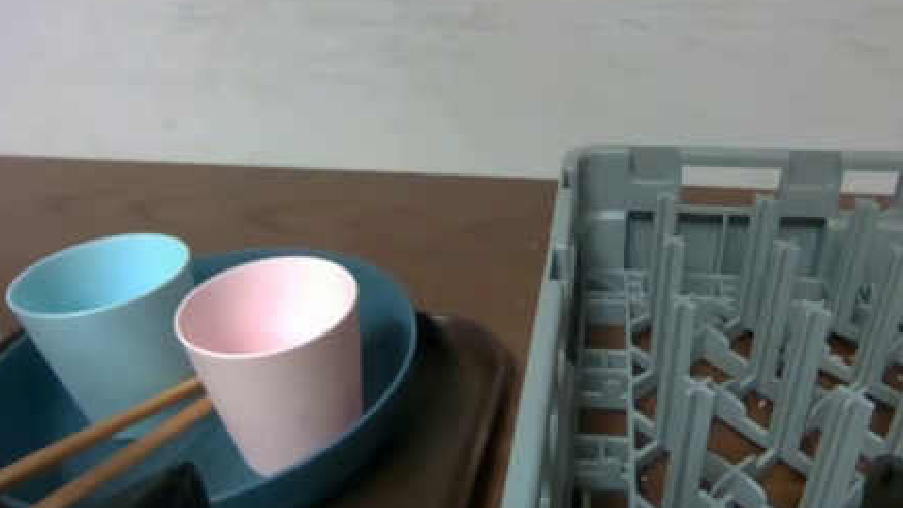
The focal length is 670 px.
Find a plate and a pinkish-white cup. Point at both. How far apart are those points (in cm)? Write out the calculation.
Plate: at (21, 411), depth ~ 30.9 cm
Pinkish-white cup: at (269, 316), depth ~ 31.2 cm
Difference in the image plane ~ 12.3 cm
Depth difference = 31.2 - 30.9 = 0.3 cm
Distance = sqrt(difference in the image plane**2 + depth difference**2) = sqrt(12.3**2 + 0.3**2) = 12.3 cm
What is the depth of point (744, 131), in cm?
55.0
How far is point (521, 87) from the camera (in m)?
0.563
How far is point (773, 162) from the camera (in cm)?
38.0
